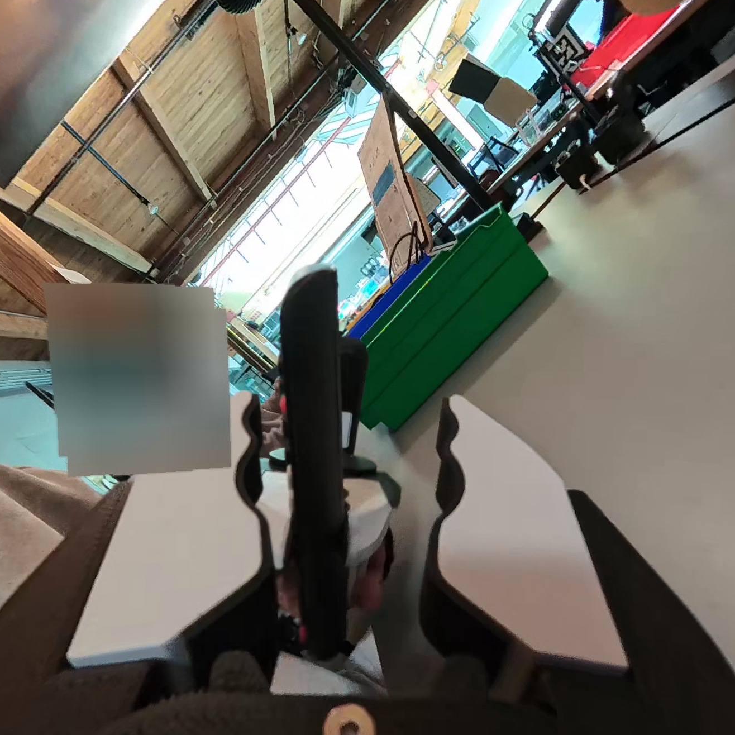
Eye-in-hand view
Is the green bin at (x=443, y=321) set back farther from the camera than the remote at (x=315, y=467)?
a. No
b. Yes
b. Yes
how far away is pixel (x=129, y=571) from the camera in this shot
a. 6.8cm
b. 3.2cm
a. 6.8cm
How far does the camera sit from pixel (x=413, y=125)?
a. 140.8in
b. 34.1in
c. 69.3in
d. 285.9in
c. 69.3in
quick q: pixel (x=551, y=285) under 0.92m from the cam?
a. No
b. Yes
b. Yes
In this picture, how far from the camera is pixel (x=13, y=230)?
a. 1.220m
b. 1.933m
b. 1.933m
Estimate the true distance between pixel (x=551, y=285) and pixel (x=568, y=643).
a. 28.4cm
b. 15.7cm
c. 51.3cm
c. 51.3cm
